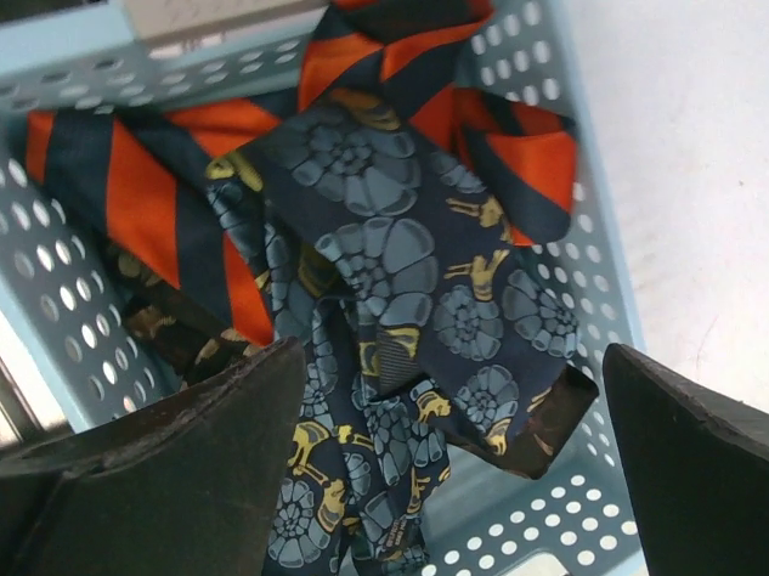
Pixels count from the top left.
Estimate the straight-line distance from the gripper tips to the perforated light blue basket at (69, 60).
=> Roughly 13.7 centimetres.
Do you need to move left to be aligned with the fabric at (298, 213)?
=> Yes.
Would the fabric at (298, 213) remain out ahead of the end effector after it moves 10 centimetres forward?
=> No.
